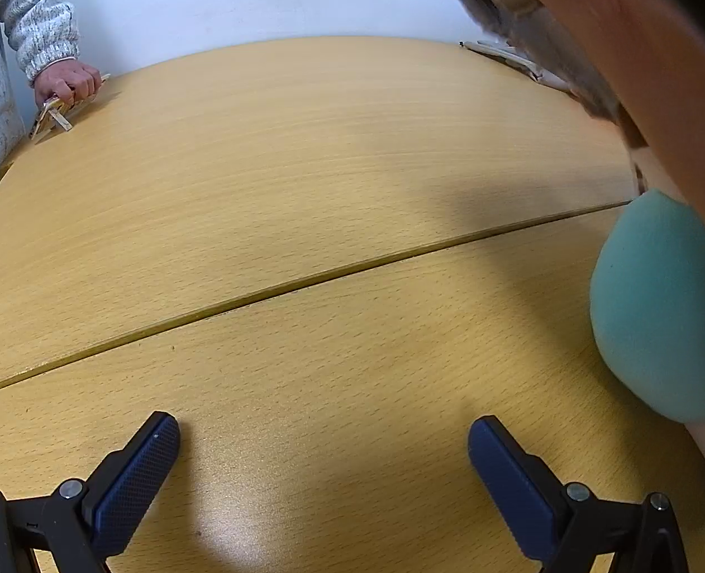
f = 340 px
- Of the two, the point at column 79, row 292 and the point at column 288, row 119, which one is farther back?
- the point at column 288, row 119
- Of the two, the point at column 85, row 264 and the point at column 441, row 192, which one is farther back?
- the point at column 441, row 192
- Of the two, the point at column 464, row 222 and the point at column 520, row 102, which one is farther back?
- the point at column 520, row 102
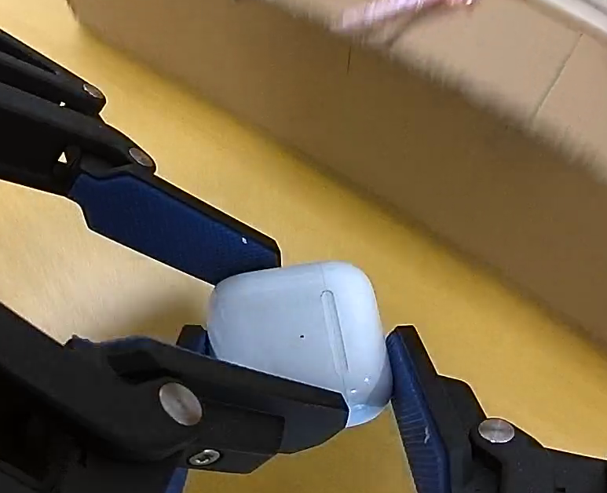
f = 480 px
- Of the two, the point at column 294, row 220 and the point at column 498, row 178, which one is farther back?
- the point at column 294, row 220
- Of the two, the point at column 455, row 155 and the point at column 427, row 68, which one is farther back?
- the point at column 455, row 155
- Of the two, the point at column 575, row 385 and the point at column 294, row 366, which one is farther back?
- the point at column 575, row 385
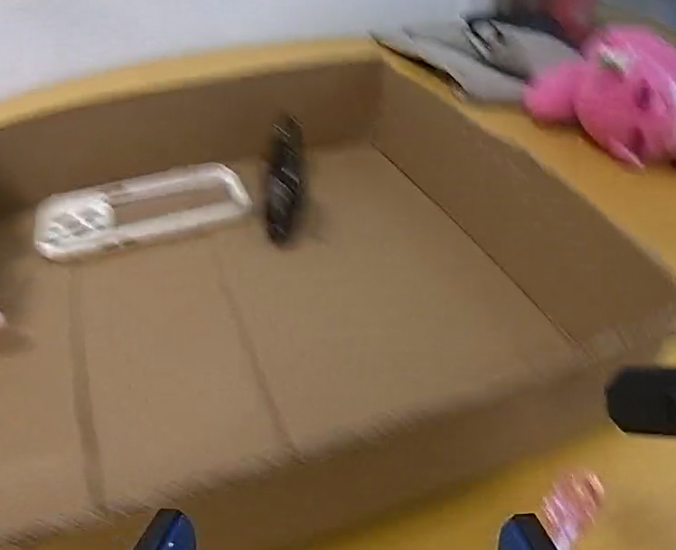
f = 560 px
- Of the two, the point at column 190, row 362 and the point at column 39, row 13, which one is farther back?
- the point at column 39, row 13
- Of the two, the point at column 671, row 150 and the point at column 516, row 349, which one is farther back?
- the point at column 671, row 150
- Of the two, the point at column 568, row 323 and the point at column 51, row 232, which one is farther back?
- the point at column 51, row 232
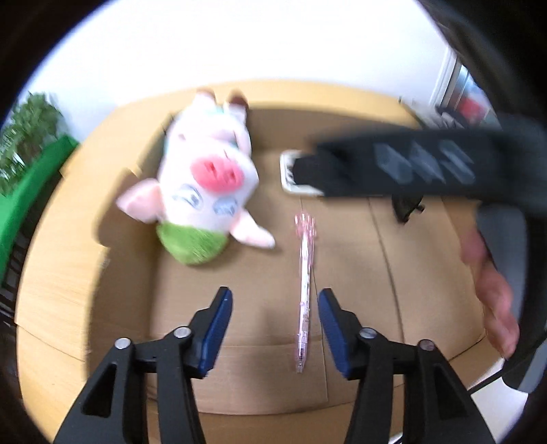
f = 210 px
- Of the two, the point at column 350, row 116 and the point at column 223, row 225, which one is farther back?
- the point at column 350, row 116
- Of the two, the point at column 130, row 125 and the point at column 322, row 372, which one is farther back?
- the point at column 130, row 125
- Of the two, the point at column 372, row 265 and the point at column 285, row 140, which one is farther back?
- the point at column 285, row 140
